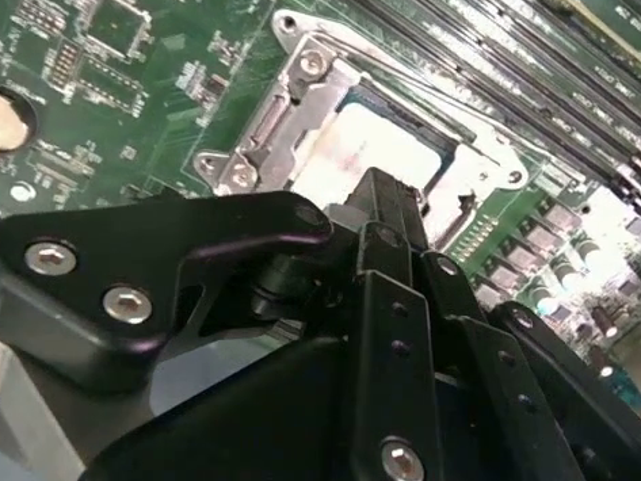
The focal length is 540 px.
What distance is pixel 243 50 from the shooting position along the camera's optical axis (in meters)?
0.173

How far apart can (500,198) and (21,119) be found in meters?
0.169

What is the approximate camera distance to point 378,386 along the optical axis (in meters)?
0.073

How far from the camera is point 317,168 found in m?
0.184

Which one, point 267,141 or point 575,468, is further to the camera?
point 267,141

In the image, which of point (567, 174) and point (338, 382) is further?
point (567, 174)

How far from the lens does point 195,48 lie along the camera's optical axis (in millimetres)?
173

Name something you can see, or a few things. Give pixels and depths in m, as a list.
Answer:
- cpu (355, 149): 0.180 m

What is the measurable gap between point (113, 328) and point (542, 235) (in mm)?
168

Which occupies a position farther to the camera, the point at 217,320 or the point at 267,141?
the point at 267,141

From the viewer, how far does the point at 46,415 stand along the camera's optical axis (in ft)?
0.215

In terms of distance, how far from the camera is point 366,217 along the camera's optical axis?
0.455 feet

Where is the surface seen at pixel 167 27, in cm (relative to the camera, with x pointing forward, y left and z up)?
(17.0, 4.8, 6.8)

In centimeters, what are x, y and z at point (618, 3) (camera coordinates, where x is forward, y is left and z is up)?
(16.0, -9.3, 7.4)

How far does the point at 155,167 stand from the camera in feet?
0.639

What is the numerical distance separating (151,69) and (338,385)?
138 mm

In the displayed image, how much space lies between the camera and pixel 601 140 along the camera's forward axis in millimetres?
180

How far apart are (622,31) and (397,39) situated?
0.238 feet
